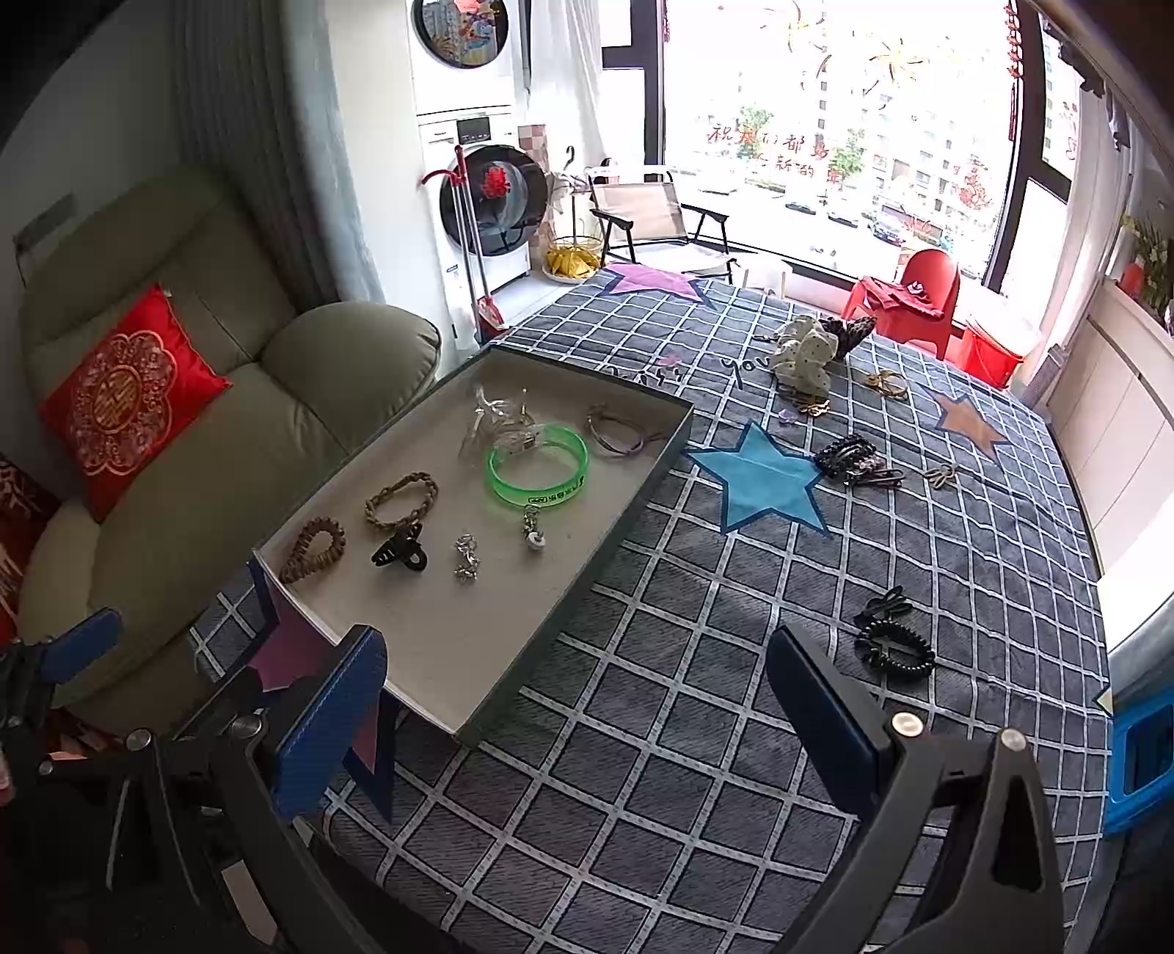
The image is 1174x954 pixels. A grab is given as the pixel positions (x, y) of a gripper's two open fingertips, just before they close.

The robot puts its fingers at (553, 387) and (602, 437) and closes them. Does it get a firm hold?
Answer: No

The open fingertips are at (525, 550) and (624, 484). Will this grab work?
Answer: No

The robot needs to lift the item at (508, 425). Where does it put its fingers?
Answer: [[451, 467], [542, 418]]

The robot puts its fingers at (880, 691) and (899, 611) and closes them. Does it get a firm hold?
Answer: Yes

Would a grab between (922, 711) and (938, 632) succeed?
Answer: No

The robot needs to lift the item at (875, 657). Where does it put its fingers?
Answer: [[892, 687], [893, 616]]

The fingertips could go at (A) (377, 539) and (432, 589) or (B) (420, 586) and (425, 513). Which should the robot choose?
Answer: A

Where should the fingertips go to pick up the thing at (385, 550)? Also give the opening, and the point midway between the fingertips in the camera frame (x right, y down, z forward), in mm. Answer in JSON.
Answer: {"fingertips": [[378, 542], [442, 569]], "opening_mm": 58, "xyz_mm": [-113, 37, 294]}

